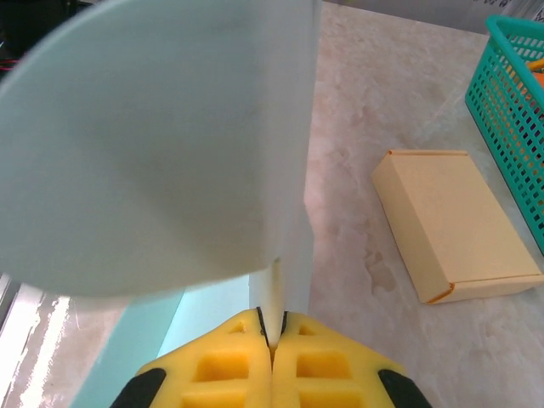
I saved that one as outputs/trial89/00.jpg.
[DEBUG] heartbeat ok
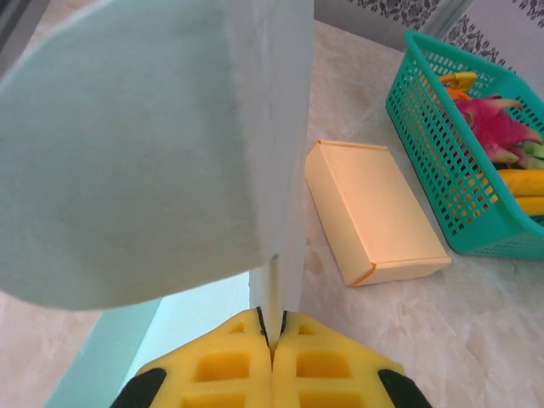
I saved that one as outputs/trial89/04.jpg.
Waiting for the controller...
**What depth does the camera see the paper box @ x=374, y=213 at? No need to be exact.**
Approximately 13 inches.

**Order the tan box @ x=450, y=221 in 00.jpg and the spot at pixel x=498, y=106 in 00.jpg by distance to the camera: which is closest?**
The tan box @ x=450, y=221 in 00.jpg.

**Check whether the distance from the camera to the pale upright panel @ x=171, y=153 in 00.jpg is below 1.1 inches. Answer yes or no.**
No.

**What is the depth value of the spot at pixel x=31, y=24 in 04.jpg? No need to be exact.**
Approximately 14 inches.

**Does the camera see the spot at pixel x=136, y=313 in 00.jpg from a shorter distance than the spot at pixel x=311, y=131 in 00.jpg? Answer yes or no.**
Yes.

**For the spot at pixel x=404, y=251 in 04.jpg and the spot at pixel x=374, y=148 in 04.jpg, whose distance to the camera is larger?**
The spot at pixel x=374, y=148 in 04.jpg.

